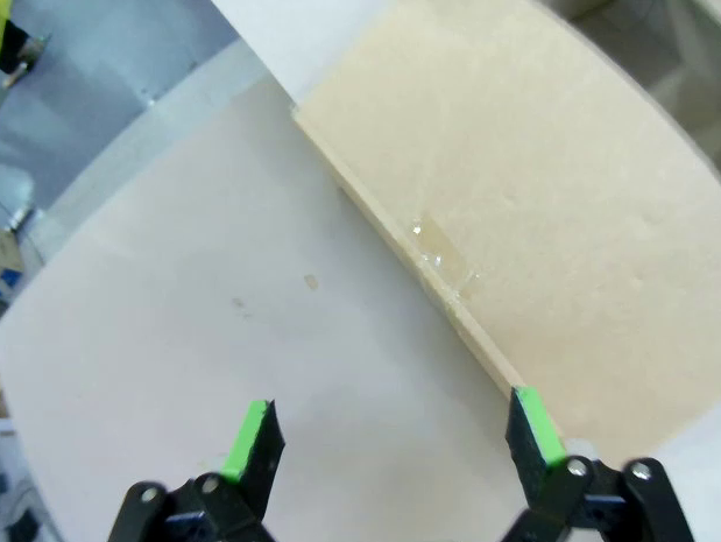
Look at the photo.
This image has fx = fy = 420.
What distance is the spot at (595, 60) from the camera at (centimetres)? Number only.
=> 14.4
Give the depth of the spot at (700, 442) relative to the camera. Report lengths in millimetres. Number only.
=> 153
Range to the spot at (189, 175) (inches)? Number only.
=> 13.5
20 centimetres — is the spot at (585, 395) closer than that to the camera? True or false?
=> True
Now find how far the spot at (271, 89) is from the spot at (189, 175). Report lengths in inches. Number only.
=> 4.2
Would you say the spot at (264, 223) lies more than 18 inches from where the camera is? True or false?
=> False
